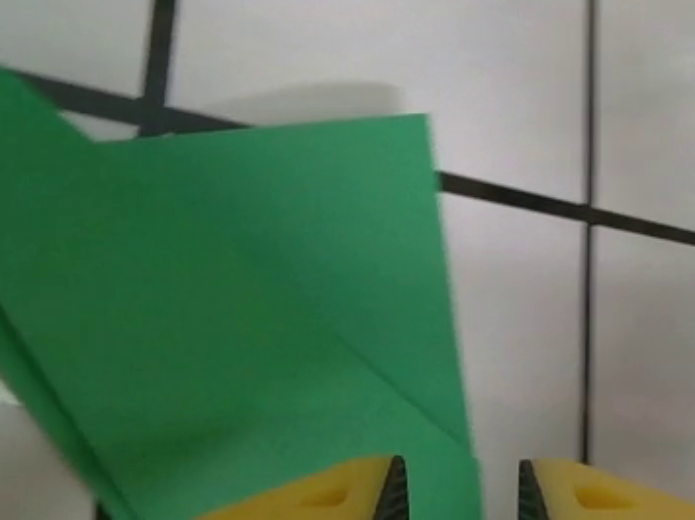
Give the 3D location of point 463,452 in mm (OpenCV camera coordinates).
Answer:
(21, 35, 141)

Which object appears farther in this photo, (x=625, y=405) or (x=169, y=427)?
(x=625, y=405)

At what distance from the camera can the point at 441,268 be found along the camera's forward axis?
0.141 meters

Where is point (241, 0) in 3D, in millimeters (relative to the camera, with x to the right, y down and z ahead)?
(-16, -40, 120)

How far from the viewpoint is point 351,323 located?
5.04 inches

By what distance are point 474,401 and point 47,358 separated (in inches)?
2.99

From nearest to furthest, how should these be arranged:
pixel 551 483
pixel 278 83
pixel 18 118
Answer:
pixel 551 483 < pixel 18 118 < pixel 278 83

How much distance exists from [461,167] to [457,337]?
32mm

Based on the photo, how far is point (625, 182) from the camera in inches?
6.99

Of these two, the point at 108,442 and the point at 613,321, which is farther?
the point at 613,321

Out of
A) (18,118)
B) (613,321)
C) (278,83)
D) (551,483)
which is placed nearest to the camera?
(551,483)

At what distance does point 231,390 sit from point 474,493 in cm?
5.5

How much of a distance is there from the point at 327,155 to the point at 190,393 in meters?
0.043

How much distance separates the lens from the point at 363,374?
0.421ft

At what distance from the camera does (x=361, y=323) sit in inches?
5.08

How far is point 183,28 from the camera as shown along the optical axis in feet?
0.375

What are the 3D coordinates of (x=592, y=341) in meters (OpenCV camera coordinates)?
(0.054, 0.018, 0.167)

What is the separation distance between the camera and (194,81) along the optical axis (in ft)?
0.378

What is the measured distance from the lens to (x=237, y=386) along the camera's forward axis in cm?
11.5

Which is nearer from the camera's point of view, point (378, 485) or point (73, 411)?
point (378, 485)

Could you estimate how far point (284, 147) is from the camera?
12.3cm

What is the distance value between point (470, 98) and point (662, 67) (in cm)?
7.3

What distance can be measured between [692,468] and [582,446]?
0.046m
